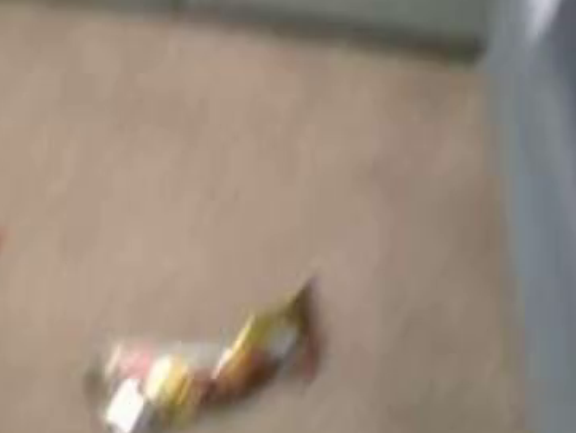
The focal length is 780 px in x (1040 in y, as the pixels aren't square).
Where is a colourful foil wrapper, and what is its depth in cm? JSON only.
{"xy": [153, 384], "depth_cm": 67.2}
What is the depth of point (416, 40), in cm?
113.1
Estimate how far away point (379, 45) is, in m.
1.12
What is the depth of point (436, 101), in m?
1.03
